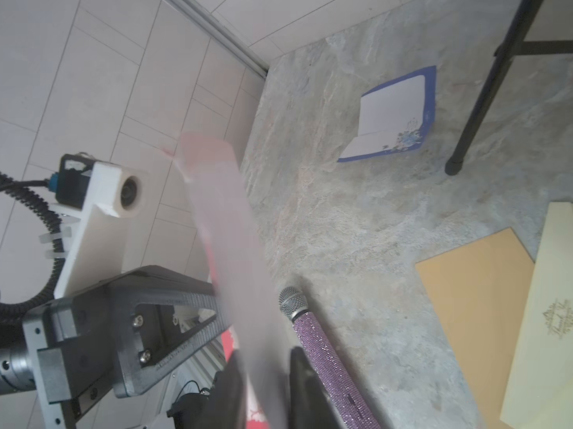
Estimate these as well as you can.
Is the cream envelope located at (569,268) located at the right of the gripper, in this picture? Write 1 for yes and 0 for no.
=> 1
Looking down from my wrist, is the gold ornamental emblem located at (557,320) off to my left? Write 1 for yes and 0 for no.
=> 0
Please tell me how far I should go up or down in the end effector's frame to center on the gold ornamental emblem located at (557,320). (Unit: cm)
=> In the gripper frame, the vertical correction needed to align with the gold ornamental emblem located at (557,320) is 12.4 centimeters down.
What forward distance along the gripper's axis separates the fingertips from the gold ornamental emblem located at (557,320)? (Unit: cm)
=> The gold ornamental emblem located at (557,320) is 13.1 centimeters ahead.
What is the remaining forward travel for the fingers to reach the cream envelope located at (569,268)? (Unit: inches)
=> About 6.1 inches along the axis.
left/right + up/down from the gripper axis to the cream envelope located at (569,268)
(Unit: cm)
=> In the end effector's frame, pointing the fingers straight at the cream envelope located at (569,268) calls for a shift of 30.9 centimeters right and 8.2 centimeters down.
